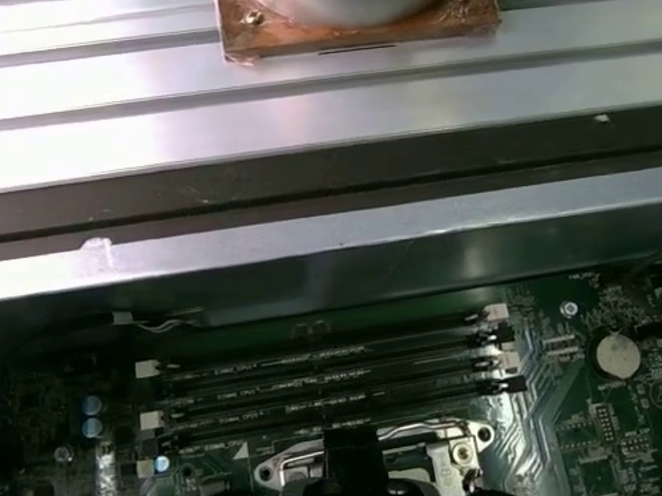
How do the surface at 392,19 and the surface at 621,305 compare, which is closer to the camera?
surface at 621,305
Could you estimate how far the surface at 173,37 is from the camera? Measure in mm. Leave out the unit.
293
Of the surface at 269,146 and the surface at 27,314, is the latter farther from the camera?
Nope.
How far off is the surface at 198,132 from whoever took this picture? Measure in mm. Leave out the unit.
279
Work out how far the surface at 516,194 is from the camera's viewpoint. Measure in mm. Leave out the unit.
95
